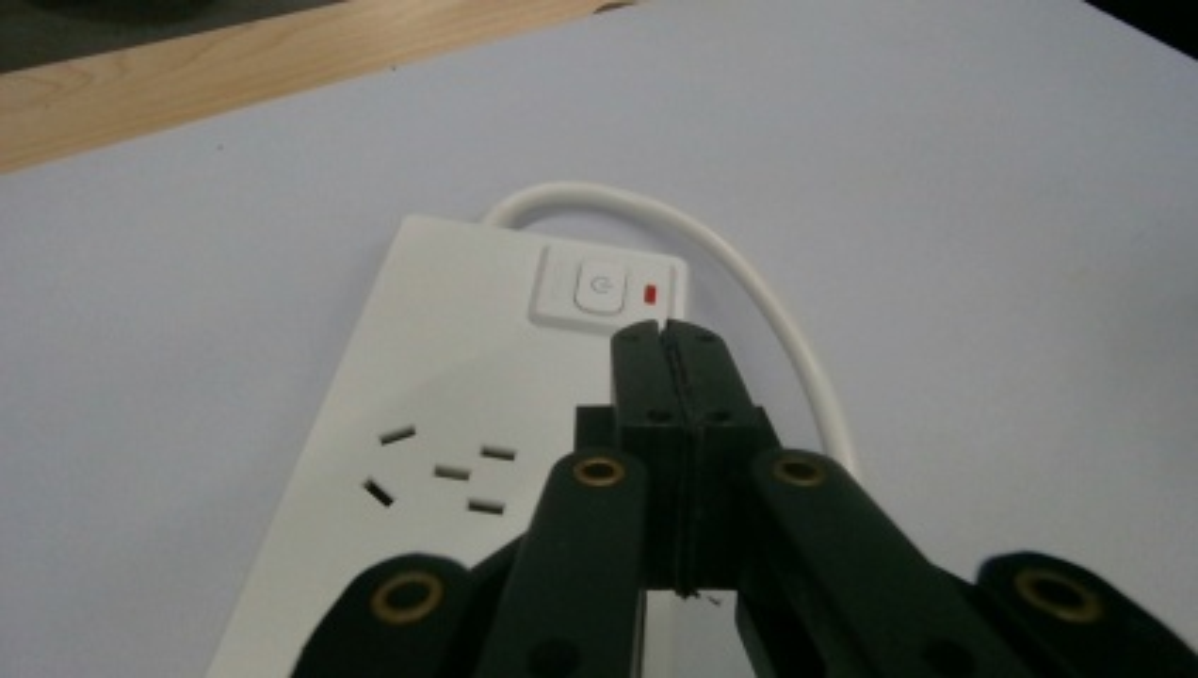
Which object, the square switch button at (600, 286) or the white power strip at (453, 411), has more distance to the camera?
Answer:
Measured from the camera, the farther of the square switch button at (600, 286) and the white power strip at (453, 411) is the square switch button.
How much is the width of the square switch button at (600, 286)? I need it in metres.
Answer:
From the image, the width of the square switch button at (600, 286) is estimated at 0.012 metres.
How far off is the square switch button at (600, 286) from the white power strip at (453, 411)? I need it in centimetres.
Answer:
The distance separating the white power strip at (453, 411) and the square switch button at (600, 286) is roughly 5.2 centimetres.
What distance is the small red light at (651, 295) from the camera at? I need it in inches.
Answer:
The z-distance from the camera to the small red light at (651, 295) is 6.6 inches.
